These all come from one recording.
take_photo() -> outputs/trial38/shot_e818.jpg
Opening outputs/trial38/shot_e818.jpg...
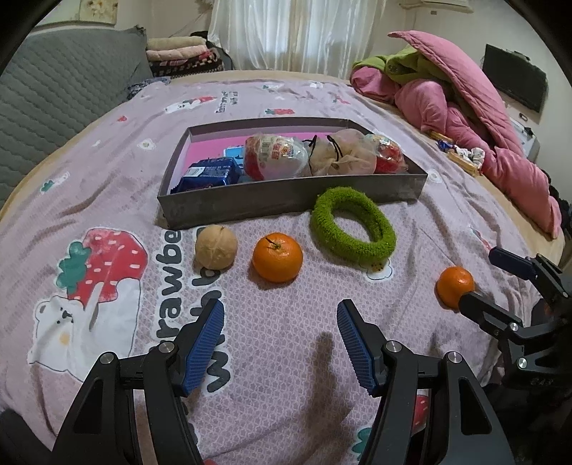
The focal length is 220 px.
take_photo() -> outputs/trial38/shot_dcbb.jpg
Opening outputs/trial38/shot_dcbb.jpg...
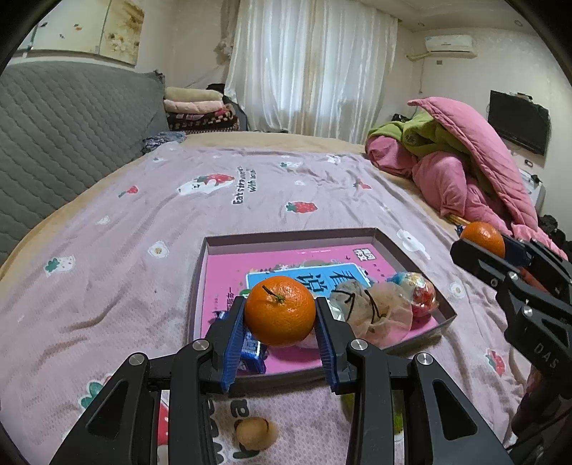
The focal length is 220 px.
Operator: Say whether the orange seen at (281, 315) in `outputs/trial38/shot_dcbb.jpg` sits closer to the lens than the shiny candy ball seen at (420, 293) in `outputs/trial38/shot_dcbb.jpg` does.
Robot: yes
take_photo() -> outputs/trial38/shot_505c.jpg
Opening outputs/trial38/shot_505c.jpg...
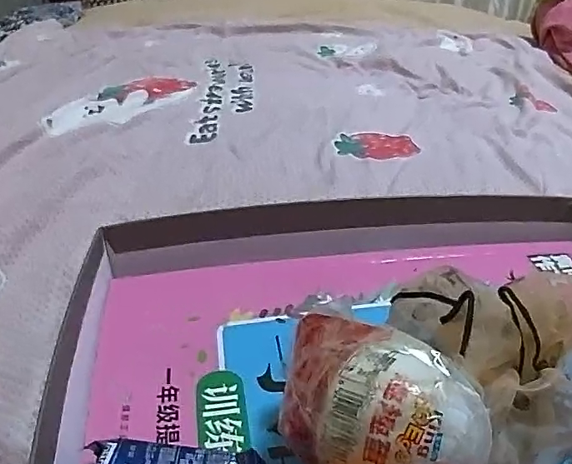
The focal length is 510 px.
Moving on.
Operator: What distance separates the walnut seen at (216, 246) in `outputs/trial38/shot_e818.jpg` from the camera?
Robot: approx. 6.0 inches
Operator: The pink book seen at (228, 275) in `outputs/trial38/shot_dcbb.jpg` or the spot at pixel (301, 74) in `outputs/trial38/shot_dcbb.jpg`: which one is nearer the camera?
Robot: the pink book seen at (228, 275) in `outputs/trial38/shot_dcbb.jpg`
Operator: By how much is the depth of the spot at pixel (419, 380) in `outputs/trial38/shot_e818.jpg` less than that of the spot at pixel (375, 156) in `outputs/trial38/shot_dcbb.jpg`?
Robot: 35.6 inches
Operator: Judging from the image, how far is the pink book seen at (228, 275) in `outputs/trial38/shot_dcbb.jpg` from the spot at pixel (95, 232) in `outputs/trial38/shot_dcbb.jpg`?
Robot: approx. 12.7 inches
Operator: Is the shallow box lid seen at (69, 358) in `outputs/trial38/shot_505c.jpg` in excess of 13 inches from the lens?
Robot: no
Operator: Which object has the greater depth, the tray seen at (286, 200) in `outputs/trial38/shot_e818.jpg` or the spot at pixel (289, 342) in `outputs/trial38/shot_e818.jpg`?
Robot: the tray seen at (286, 200) in `outputs/trial38/shot_e818.jpg`
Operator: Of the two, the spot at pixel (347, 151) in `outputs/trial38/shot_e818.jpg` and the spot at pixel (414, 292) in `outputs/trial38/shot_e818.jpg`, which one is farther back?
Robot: the spot at pixel (347, 151) in `outputs/trial38/shot_e818.jpg`
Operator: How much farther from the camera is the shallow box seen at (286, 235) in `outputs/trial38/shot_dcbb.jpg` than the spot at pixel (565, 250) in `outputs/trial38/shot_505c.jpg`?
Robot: 2.6 inches
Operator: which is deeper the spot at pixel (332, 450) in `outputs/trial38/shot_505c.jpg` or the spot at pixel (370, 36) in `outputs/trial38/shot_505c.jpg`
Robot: the spot at pixel (370, 36) in `outputs/trial38/shot_505c.jpg`
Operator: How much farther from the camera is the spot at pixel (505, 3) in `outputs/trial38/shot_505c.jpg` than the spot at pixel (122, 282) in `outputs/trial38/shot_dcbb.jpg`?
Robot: 93.7 inches
